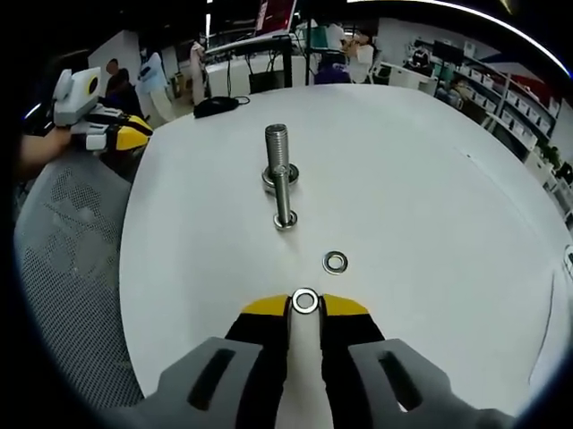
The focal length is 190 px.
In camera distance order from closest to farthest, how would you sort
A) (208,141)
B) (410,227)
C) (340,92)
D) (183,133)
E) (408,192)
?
(410,227) < (408,192) < (208,141) < (183,133) < (340,92)

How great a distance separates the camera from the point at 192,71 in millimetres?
2237

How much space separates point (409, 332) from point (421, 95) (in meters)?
0.947

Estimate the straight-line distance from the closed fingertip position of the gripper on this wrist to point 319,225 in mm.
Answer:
56

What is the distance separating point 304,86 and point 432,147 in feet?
1.389

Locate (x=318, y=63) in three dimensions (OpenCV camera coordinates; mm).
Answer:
(229, -1726, 1677)

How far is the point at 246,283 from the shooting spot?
0.128 metres

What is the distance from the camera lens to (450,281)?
0.118 m

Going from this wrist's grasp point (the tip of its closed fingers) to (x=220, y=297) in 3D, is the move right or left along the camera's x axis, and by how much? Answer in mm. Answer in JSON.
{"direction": "left", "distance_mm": 68}

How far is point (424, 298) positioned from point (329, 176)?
155 millimetres

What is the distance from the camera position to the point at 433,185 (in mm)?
196

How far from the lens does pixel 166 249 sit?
0.144 meters

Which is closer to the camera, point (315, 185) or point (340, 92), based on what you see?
point (315, 185)

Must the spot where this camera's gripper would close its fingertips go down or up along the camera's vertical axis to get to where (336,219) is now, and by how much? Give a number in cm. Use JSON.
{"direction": "up", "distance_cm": 4.9}

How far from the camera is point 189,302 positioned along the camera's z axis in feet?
0.377

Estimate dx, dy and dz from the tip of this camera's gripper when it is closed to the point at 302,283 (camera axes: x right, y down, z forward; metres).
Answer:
(-0.009, -0.004, 0.001)

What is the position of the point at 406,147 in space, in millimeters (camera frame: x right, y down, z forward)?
(170, -102, 252)

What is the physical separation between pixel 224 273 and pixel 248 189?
0.301ft

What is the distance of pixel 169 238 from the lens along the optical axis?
0.152 metres

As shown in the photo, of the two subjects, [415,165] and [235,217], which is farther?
[415,165]

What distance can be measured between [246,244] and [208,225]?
0.150ft

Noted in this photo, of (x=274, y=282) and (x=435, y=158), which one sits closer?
(x=274, y=282)

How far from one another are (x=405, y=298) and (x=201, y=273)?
159mm

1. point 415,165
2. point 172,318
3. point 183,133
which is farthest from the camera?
point 183,133

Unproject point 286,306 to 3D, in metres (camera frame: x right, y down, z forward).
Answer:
(-0.006, 0.053, 0.097)

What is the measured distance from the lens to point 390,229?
157 mm

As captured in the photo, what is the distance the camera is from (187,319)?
0.106m
